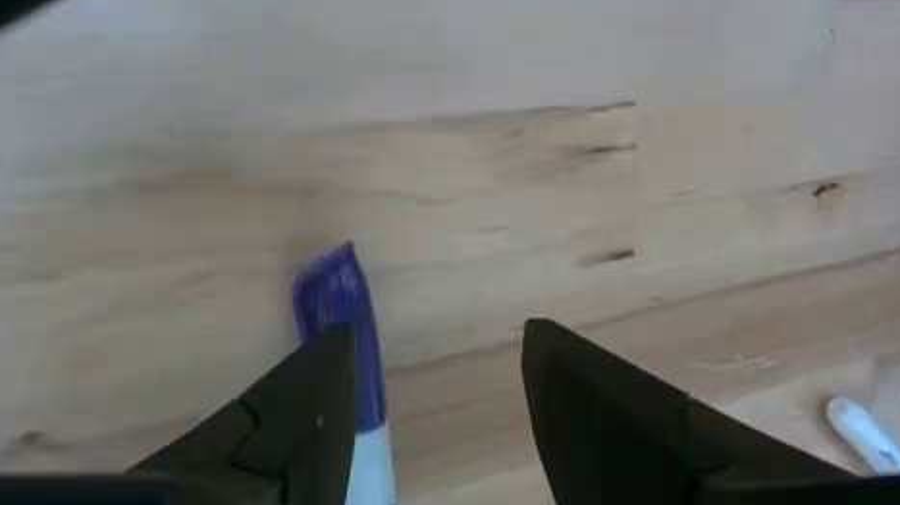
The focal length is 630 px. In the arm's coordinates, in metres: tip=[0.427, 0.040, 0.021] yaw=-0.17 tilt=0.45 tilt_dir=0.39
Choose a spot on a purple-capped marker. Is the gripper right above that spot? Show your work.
Purple-capped marker: at (344, 307)
Spot straight below the gripper: (386, 316)
Error right in the image ≈ -0.011 m
Error up in the image ≈ 0.004 m
Image right, in the arm's axes = (cos(yaw), sin(yaw)) = (cos(-0.17), sin(-0.17)) = (0.986, -0.169)
Image up, in the arm's axes = (-sin(yaw), cos(yaw)) = (0.169, 0.986)
Move = error right · image right + error up · image up = -0.011 · (0.986, -0.169) + 0.004 · (0.169, 0.986) = (-0.010, 0.006) m
Target = tip + move = (0.427, 0.040) + (-0.010, 0.006) = (0.417, 0.046) m
Length of the move = √((-0.010)² + 0.006²) = 0.012 m
Lined up (within 0.02 m)? 0.012 < 0.02, so yes
